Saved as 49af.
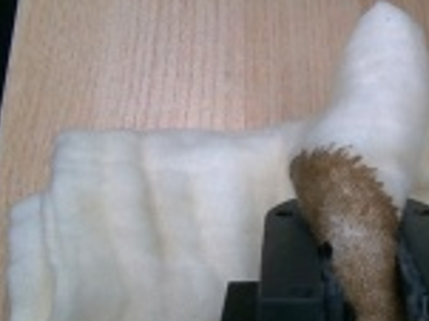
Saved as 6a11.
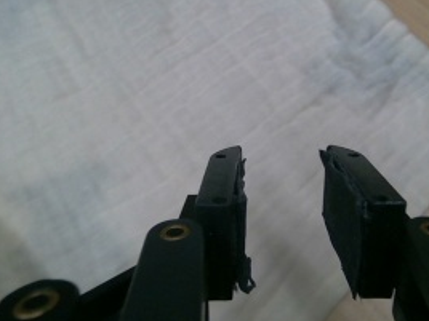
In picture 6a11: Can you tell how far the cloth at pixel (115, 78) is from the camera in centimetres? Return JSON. {"value_cm": 17.7}
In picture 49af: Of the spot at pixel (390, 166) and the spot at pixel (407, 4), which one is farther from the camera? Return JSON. {"value": "spot at pixel (407, 4)"}
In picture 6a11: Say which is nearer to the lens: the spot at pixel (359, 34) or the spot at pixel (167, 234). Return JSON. {"value": "spot at pixel (167, 234)"}
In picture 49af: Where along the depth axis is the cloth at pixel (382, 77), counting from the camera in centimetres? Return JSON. {"value_cm": 10.7}
